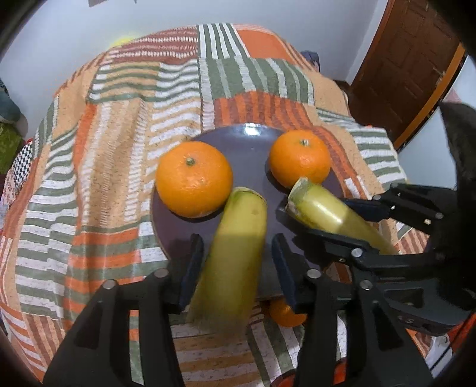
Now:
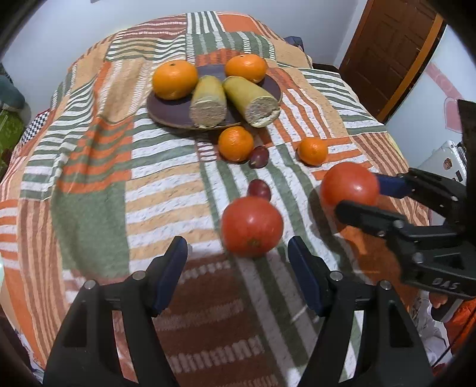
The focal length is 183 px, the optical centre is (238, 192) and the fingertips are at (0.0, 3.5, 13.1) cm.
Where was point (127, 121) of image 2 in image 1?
[127, 239]
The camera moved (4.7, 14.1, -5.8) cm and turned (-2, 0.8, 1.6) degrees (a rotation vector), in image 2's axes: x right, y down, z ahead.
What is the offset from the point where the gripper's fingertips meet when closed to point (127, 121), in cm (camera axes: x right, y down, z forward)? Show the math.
Same point in image 1: (127, 239)
Lens distortion: too large to triangulate
Estimated depth ≈ 20.6 cm
Right of the camera ≈ -15.5 cm
Down from the camera ≈ -9.7 cm
Offset = (right, down, depth) − fingertips = (-15.5, -9.7, 20.6) − (0.0, 3.5, 13.1) = (-15.5, -13.2, 7.5) cm
Between the fingers? no
